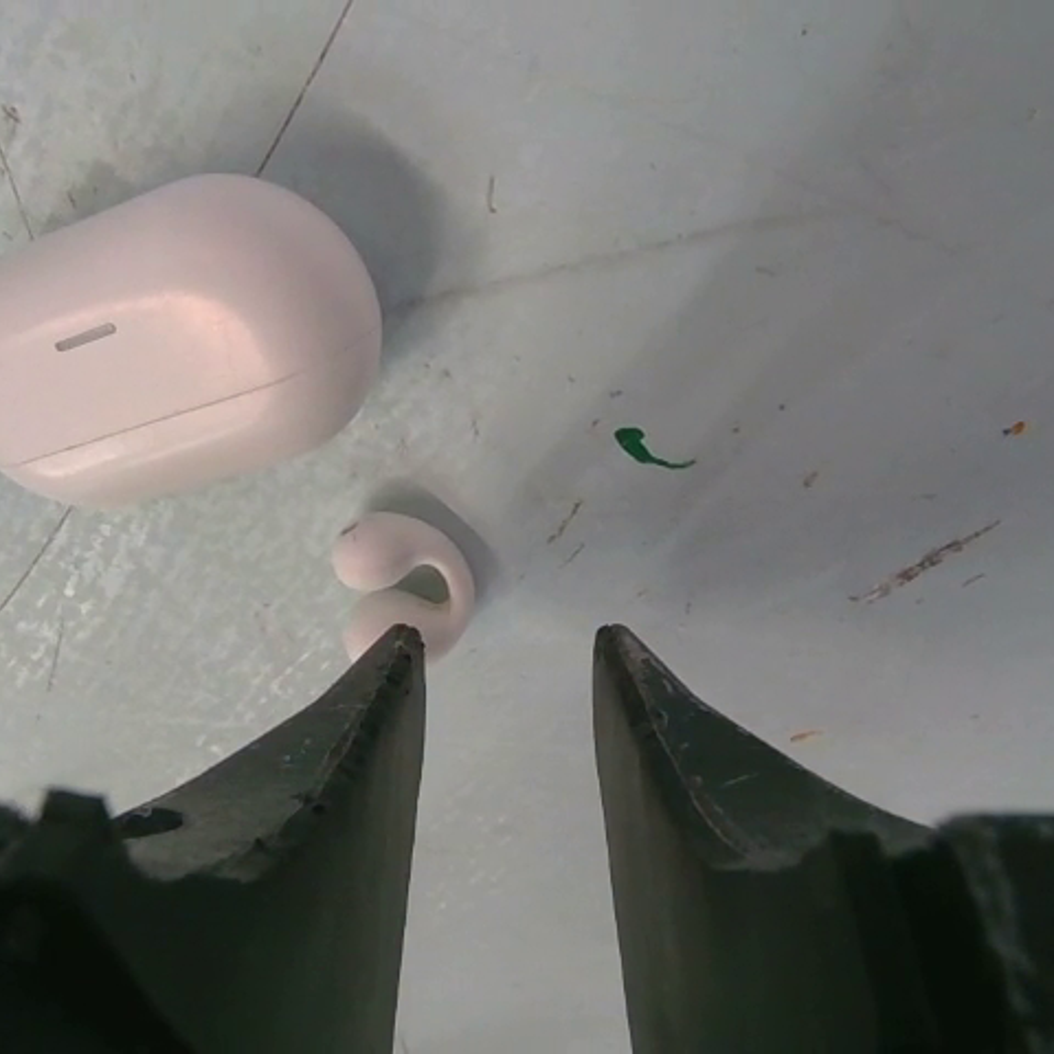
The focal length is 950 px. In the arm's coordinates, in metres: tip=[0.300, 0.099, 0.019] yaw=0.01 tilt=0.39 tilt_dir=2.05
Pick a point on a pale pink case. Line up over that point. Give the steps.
Pale pink case: pixel (161, 341)
Where the gripper would land: (520, 588)
Offset right in the image ~ -0.041 m
Offset up in the image ~ 0.051 m
Image right, in the arm's axes = (cos(yaw), sin(yaw)) = (cos(0.01), sin(0.01)) = (1.000, 0.010)
Image up, in the arm's axes = (-sin(yaw), cos(yaw)) = (-0.010, 1.000)
Move = offset right * image right + offset up * image up = -0.041 * (1.000, 0.010) + 0.051 * (-0.010, 1.000) = (-0.042, 0.051) m
Target = tip + move = (0.300, 0.099) + (-0.042, 0.051) = (0.258, 0.150) m
Length of the move = sqrt((-0.042)**2 + 0.051**2) = 0.066 m
Lined up already (within 0.02 m)? 0.066 >= 0.02, so no
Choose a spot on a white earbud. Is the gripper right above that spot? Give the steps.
White earbud: pixel (387, 543)
Where the gripper would land: (520, 588)
Offset right in the image ~ -0.021 m
Offset up in the image ~ 0.011 m
Image right, in the arm's axes = (cos(yaw), sin(yaw)) = (cos(0.01), sin(0.01)) = (1.000, 0.010)
Image up, in the arm's axes = (-sin(yaw), cos(yaw)) = (-0.010, 1.000)
Move = offset right * image right + offset up * image up = -0.021 * (1.000, 0.010) + 0.011 * (-0.010, 1.000) = (-0.021, 0.011) m
Target = tip + move = (0.300, 0.099) + (-0.021, 0.011) = (0.279, 0.110) m
Length of the move = sqrt((-0.021)**2 + 0.011**2) = 0.024 m
Lined up (within 0.02 m)? 0.024 >= 0.02, so no
